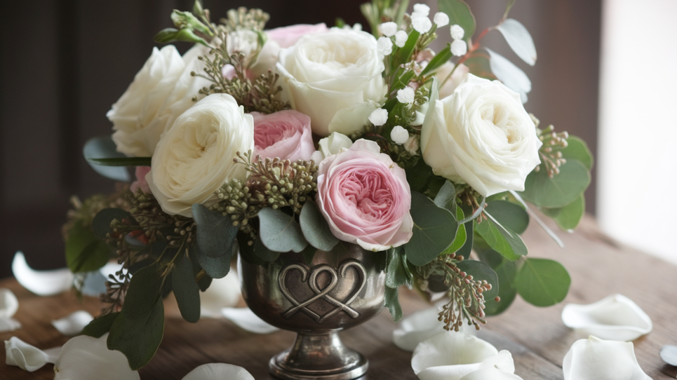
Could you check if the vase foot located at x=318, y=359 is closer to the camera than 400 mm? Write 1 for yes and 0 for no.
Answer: 0
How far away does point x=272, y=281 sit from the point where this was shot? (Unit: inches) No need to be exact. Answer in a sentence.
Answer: The distance from the camera to point x=272, y=281 is 28 in.
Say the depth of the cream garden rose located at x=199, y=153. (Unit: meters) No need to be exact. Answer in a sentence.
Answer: The cream garden rose located at x=199, y=153 is at a depth of 0.69 m.
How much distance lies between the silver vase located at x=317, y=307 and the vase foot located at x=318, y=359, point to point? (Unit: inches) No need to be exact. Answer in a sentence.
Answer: In the real scene, the silver vase located at x=317, y=307 and the vase foot located at x=318, y=359 are separated by 3 in, point to point.
